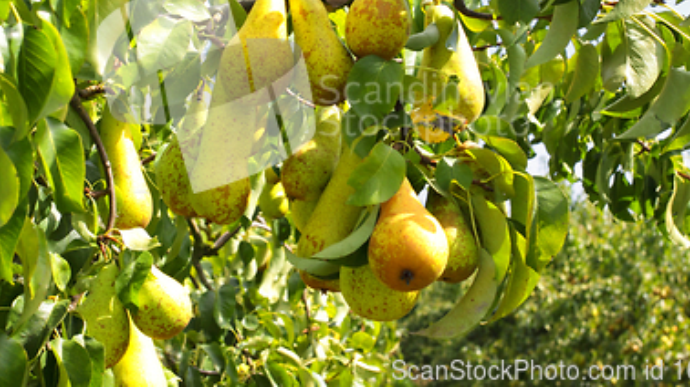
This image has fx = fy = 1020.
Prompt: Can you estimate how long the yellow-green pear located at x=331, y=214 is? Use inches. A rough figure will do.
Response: roughly 5 in

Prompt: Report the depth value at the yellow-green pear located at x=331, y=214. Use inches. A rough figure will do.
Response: roughly 36 in

